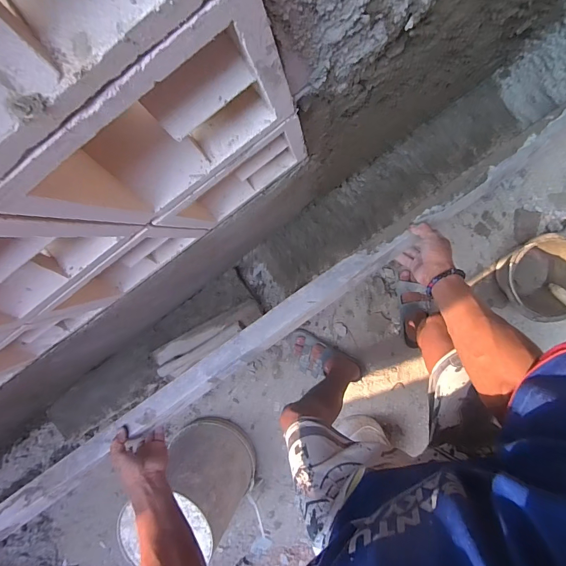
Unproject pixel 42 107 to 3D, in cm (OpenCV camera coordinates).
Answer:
(-11.3, -8.3, 17.6)

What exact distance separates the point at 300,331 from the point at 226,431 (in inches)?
15.77

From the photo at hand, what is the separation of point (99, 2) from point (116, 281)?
0.472m

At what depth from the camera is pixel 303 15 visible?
25.4cm

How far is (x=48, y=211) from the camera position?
0.260 m

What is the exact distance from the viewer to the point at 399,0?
30.9 centimetres

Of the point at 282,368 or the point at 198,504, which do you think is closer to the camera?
the point at 198,504

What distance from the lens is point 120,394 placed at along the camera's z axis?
4.235ft

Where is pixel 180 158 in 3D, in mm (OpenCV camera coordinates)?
(-98, -121, 355)

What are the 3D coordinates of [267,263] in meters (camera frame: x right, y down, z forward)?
(-0.045, -0.061, 1.167)

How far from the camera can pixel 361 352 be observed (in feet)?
3.804

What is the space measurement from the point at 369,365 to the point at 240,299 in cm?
47.4

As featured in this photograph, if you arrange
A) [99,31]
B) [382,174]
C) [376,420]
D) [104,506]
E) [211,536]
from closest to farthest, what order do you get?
[99,31] → [211,536] → [382,174] → [376,420] → [104,506]

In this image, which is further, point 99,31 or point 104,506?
point 104,506

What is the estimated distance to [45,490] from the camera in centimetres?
63.9

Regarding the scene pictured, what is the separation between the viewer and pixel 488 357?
0.420 m

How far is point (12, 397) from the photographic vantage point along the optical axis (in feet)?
4.438

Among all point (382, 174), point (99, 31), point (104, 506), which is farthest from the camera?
point (104, 506)

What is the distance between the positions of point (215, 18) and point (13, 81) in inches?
3.96

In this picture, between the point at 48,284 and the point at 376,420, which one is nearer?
the point at 48,284

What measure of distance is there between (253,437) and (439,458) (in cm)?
82.3

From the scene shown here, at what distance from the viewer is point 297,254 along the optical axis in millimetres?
1129

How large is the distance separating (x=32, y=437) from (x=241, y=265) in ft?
3.361
